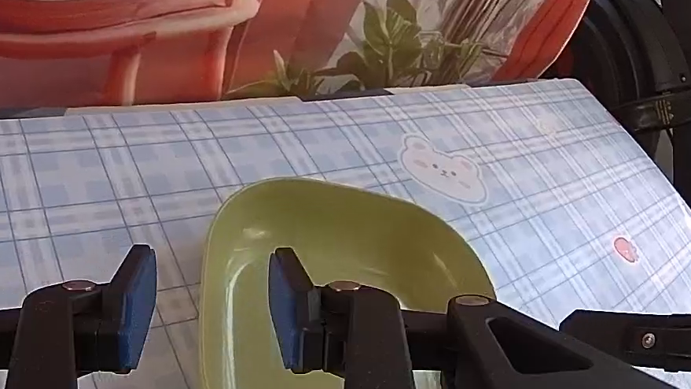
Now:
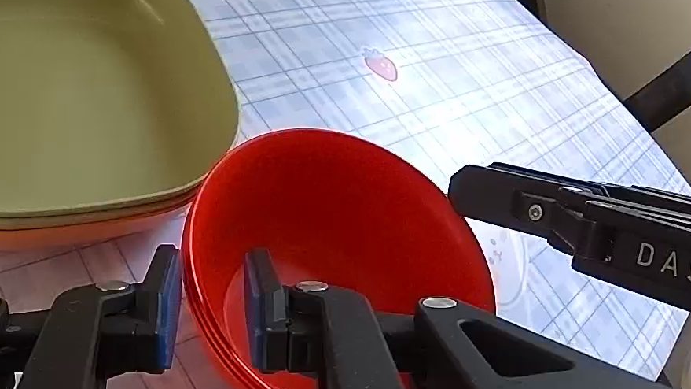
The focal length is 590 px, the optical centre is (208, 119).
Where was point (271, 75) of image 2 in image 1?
out of view
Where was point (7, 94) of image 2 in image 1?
out of view
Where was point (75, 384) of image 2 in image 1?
on the gripper
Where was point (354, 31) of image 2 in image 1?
out of view
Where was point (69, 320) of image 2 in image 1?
on the gripper
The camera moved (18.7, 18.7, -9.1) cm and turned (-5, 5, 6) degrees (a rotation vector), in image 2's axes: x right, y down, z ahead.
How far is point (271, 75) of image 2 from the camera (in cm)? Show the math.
Same point in image 1: out of view, so can't triangulate
Depth by eye: about 33.5 cm
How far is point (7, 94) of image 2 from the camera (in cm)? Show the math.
Same point in image 1: out of view, so can't triangulate
Depth by eye: about 24.5 cm
